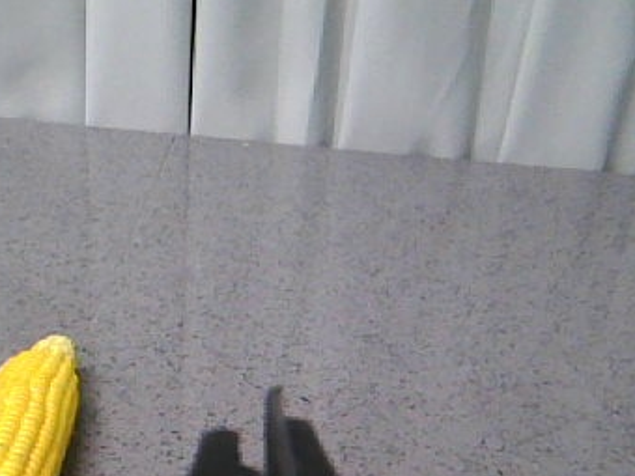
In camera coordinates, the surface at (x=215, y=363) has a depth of 501 millimetres.
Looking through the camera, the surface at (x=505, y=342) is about 555 millimetres away.
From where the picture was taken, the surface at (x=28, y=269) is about 568 millimetres away.
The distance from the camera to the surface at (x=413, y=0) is 746 millimetres.
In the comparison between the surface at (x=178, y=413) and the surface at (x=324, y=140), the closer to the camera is the surface at (x=178, y=413).
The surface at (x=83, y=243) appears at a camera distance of 605 millimetres.
